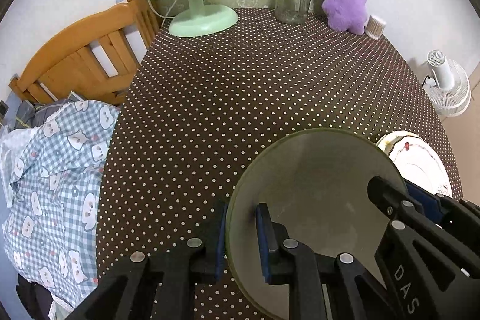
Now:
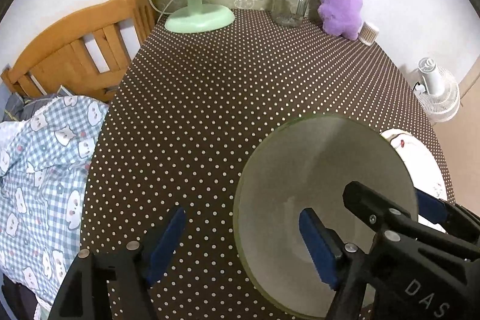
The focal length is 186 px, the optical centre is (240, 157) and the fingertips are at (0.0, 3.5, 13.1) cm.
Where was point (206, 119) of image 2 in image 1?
[210, 126]
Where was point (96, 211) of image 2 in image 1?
[109, 215]
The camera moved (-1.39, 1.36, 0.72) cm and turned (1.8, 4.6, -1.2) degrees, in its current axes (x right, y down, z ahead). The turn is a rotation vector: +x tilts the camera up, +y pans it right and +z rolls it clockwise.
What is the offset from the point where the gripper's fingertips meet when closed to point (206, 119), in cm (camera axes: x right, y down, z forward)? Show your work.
In image 1: (210, 126)
Lens distortion: small
Without the rotation = (210, 126) rotated by (-1.8, -4.6, 1.2) degrees = (195, 131)
Parallax in y = 131 - 119 = 12 px
Pixels from centre = 131 - 157 = -26 px
Depth = (focal length × move down - pixels from centre × move ahead) / parallax = (186 × 1.36 - (-26) × 0.72) / 12 = (252.96 - (-18.72)) / 12 = 271.68 / 12 = 22.6 cm
Right of the camera ≈ -4.3 cm
Down from the camera ≈ -4.8 cm
Offset = (right, down, depth) - fingertips = (-4.3, -4.8, 22.6) - (0.0, 3.5, 13.1) = (-4.3, -8.3, 9.5) cm
Would the fingertips close on that exact spot? no
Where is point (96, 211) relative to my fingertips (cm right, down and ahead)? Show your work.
In image 1: (109, 215)
Lens distortion: too large to triangulate
Estimated depth ≈ 16.1 cm
Right of the camera ≈ -16.8 cm
Down from the camera ≈ 6.2 cm
Offset = (right, down, depth) - fingertips = (-16.8, 6.2, 16.1) - (0.0, 3.5, 13.1) = (-16.8, 2.7, 3.0) cm
Would the fingertips close on that exact spot? no
